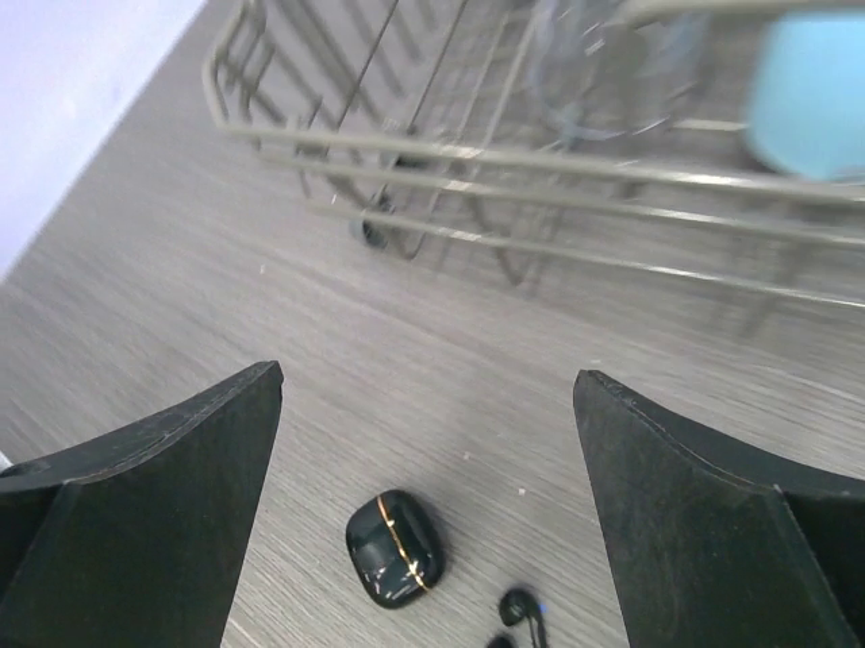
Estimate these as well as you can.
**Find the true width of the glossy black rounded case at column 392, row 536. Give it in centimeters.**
4.3 centimeters

